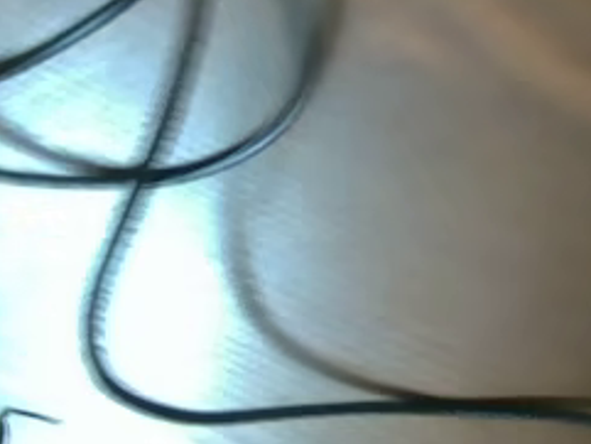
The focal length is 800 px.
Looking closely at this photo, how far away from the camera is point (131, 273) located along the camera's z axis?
276 millimetres

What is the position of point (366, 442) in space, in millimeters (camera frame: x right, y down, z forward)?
(27, 81, 292)

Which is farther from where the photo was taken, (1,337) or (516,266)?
(1,337)

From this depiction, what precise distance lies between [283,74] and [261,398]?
0.117 m

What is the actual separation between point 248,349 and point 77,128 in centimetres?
9.4

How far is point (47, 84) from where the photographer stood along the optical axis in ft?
0.834

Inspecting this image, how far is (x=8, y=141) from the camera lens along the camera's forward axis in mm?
263

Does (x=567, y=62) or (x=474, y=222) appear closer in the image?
(x=567, y=62)

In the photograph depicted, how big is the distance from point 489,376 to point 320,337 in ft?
0.201

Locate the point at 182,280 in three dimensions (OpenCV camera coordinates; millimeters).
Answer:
(-37, 20, 275)

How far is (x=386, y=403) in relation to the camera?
28.4 centimetres

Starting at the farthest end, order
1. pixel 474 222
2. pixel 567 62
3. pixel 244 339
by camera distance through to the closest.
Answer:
pixel 244 339 → pixel 474 222 → pixel 567 62

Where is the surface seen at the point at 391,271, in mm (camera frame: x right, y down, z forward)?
(33, 16, 265)

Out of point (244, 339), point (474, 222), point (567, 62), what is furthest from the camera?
point (244, 339)

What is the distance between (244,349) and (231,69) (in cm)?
9.8

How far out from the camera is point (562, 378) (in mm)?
273

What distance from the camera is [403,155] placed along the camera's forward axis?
0.249 m

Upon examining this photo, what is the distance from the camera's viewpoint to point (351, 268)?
0.266m

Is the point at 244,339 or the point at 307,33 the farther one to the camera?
the point at 244,339

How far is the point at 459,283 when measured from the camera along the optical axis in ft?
0.865

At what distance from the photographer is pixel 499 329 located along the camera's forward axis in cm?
26.8

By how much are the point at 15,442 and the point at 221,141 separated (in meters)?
0.145

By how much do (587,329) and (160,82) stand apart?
0.534 feet
